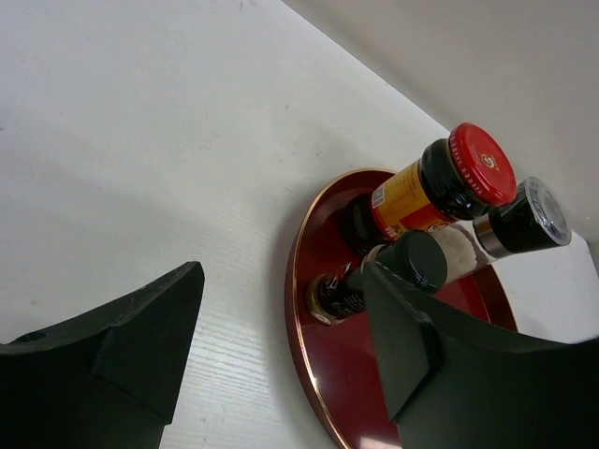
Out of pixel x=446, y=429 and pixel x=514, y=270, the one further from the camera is pixel x=514, y=270.
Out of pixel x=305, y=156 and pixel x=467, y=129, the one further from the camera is pixel x=305, y=156.
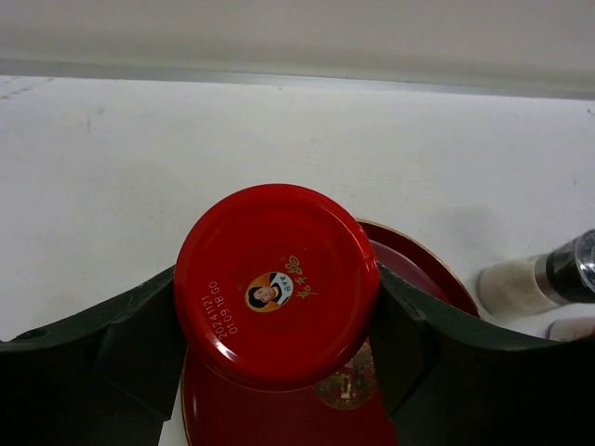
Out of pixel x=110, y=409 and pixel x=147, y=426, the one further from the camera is pixel x=147, y=426.
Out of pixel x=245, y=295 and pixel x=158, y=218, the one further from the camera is pixel x=158, y=218.
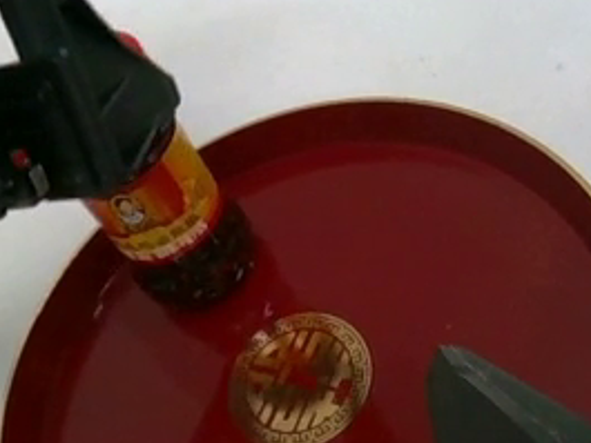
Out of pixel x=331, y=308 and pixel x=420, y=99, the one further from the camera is pixel x=420, y=99.
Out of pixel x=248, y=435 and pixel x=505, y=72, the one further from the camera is pixel x=505, y=72.
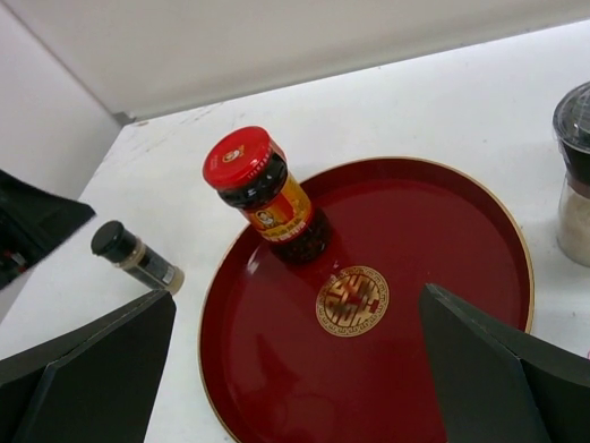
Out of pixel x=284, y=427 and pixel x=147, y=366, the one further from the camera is pixel x=284, y=427.
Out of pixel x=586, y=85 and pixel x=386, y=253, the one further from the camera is pixel x=386, y=253.
